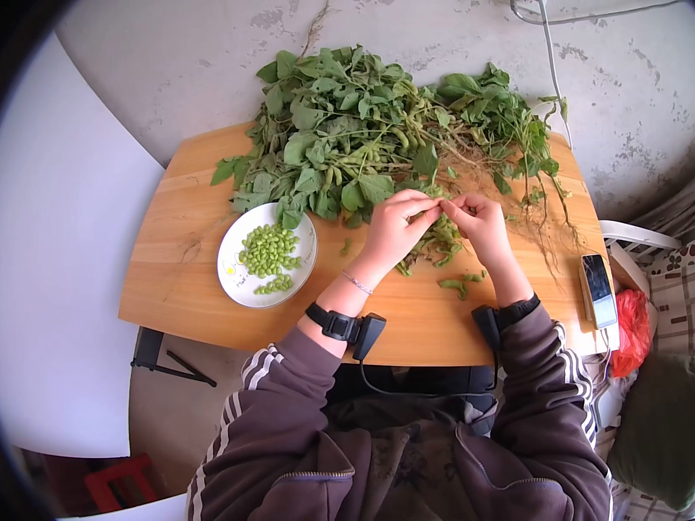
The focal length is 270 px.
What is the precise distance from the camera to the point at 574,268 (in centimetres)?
38.1

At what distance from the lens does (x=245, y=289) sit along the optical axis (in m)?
0.461

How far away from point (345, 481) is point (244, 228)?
45.7 cm

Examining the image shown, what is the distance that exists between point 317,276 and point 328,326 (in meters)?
0.130

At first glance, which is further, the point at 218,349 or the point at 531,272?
the point at 218,349

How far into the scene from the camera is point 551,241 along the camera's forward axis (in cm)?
40.9

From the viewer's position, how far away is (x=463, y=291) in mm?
406

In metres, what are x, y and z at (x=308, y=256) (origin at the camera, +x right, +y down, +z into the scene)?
(-0.068, -0.008, 0.462)

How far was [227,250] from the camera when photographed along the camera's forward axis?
0.481 metres

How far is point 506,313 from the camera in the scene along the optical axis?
12.86 inches

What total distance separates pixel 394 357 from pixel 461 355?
108mm

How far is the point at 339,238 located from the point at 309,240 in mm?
54

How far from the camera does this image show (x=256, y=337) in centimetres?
43.7

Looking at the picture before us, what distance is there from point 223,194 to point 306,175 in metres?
0.235

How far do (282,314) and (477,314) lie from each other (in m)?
0.319

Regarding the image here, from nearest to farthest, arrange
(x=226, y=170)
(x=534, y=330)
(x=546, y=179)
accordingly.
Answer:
(x=534, y=330) → (x=546, y=179) → (x=226, y=170)

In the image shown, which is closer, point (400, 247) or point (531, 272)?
point (400, 247)

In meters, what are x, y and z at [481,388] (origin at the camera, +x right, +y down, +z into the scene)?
(0.279, 0.273, 0.468)

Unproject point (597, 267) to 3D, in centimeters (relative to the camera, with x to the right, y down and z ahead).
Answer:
(47.9, 0.7, 34.8)

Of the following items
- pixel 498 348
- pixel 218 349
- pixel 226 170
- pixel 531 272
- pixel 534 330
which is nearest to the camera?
pixel 534 330

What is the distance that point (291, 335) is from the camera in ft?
1.178

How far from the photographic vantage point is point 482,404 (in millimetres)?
467

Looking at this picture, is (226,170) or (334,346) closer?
(334,346)
